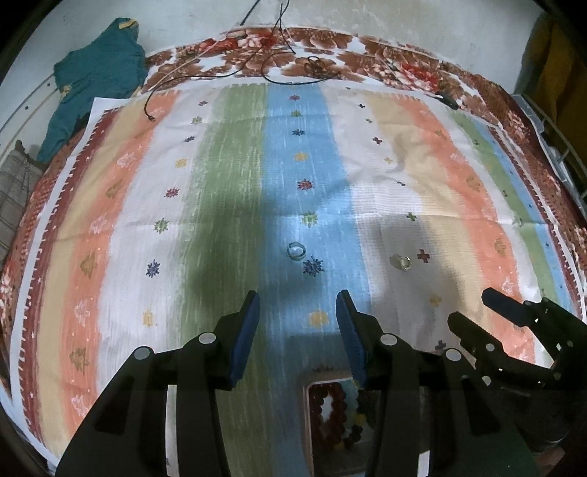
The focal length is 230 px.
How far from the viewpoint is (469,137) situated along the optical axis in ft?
1.360

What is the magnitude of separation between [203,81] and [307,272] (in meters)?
0.541

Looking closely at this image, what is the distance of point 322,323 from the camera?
0.712 ft

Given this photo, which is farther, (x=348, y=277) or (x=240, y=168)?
(x=240, y=168)

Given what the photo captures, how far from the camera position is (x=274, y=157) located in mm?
314

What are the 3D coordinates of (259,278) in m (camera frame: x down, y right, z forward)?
(0.038, -0.039, 0.232)

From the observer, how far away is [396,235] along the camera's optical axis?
26.4 centimetres

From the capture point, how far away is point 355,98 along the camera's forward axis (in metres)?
0.418

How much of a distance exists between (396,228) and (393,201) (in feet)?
0.141

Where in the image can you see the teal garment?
(98, 73)

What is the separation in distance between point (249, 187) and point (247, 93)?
27.9 centimetres

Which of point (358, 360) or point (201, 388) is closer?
point (201, 388)

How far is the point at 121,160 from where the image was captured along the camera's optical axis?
0.995 ft

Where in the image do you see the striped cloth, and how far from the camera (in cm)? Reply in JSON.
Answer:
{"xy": [234, 184], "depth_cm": 28.8}

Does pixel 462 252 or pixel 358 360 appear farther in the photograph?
pixel 462 252

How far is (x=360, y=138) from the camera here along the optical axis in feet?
1.145

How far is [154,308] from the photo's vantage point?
20.3 cm

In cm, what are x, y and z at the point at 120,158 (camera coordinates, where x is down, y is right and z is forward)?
(-15.7, -33.3, 30.6)

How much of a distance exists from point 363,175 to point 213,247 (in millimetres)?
224
